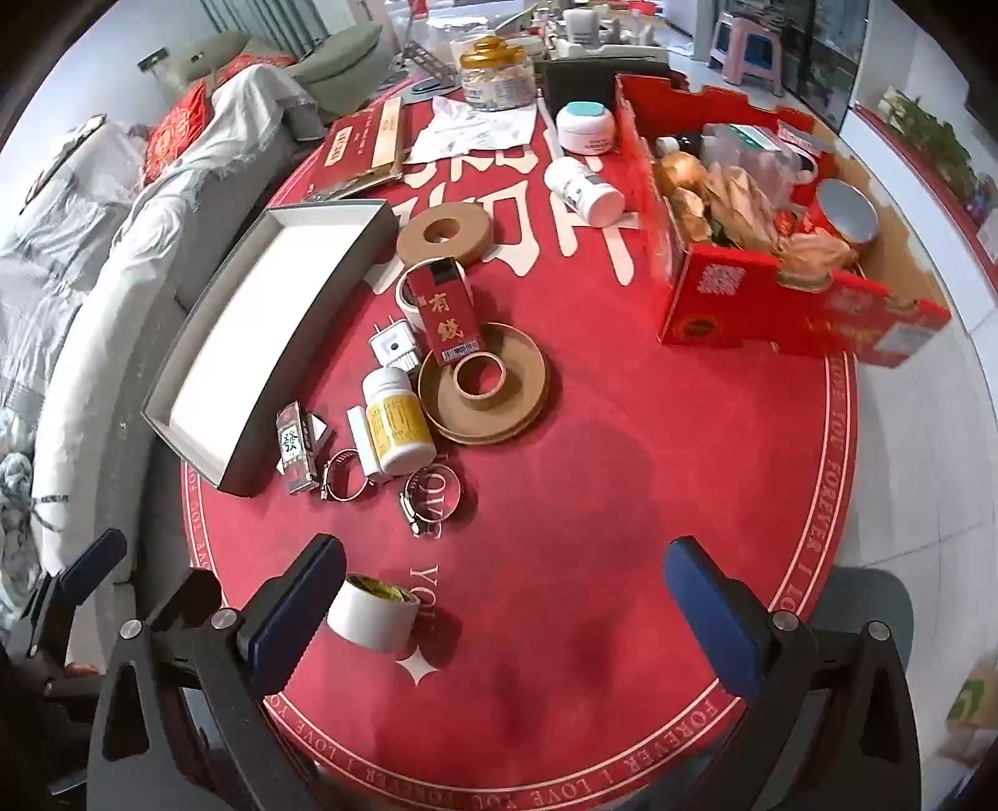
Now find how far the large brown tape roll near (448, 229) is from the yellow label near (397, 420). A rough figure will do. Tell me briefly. ~195 mm
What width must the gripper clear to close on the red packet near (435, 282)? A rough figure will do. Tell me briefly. About 33 mm, judging by the image.
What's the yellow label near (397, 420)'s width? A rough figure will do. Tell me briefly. Looks like 34 mm.
